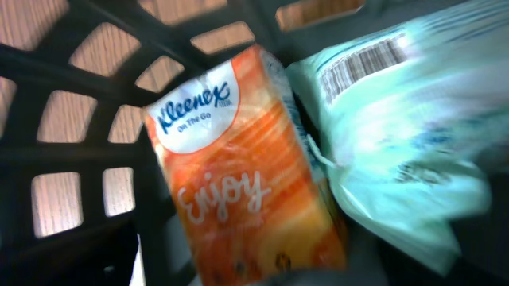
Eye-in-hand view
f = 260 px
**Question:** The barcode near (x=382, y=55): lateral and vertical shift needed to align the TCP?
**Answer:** right: 0.035 m, up: 0.063 m

